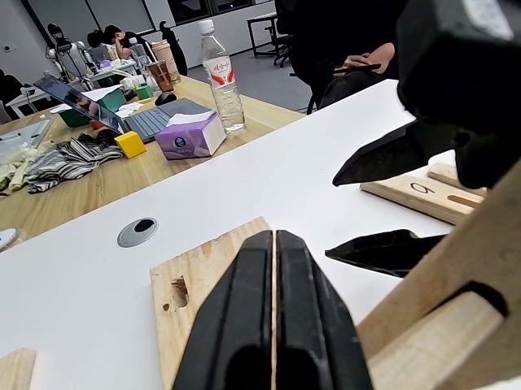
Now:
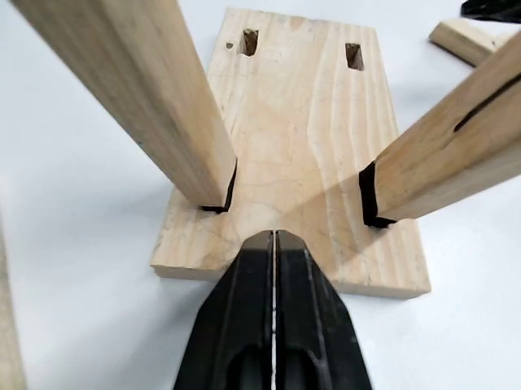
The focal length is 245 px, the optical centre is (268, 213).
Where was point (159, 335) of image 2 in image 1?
out of view
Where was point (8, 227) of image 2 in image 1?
[18, 374]
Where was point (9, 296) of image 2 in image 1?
out of view
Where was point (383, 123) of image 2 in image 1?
hidden
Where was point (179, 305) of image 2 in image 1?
out of view
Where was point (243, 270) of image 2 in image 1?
on the gripper
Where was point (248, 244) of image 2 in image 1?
on the gripper
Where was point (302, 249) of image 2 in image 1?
on the gripper
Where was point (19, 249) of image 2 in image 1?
out of view
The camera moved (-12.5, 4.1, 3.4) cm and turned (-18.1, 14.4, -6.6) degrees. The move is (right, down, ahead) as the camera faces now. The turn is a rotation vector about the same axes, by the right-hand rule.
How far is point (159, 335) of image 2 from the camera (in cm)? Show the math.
In image 1: out of view, so can't triangulate
Depth by eye ≈ 12.0 cm
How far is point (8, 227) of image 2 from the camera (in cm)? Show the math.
In image 1: (18, 374)
Lens distortion: too large to triangulate
Depth by eye ≈ 13.7 cm
